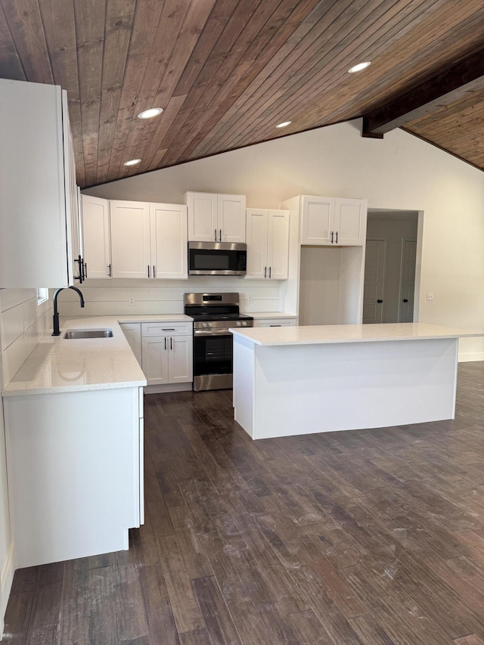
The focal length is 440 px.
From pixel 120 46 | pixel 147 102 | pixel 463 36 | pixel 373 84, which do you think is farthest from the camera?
pixel 373 84

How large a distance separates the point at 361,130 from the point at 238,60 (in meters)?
4.14

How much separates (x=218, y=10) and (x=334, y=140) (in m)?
4.51

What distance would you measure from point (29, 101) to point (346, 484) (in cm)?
276

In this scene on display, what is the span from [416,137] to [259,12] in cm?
516

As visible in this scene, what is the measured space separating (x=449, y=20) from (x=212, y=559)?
3921mm

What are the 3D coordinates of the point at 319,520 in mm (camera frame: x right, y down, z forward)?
(433, 1108, 2436)

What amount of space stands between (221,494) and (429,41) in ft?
12.7

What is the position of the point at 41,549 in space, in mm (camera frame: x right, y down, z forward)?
(-951, 1074, 2062)

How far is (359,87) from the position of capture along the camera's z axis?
14.3 ft

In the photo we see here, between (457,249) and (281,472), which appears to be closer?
(281,472)

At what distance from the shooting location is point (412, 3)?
8.79ft

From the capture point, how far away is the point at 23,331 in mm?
2523

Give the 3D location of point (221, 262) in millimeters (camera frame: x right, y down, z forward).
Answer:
(-241, -718, 5234)

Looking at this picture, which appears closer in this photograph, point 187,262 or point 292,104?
point 292,104

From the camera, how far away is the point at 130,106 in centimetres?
252

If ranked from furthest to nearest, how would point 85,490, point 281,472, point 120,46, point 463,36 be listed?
1. point 463,36
2. point 281,472
3. point 85,490
4. point 120,46

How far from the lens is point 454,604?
1834 mm

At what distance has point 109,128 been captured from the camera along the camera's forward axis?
2891mm

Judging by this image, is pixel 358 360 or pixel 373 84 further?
pixel 373 84

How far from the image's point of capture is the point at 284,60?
279 cm

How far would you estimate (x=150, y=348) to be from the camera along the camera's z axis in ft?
15.8

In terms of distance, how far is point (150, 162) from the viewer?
461cm
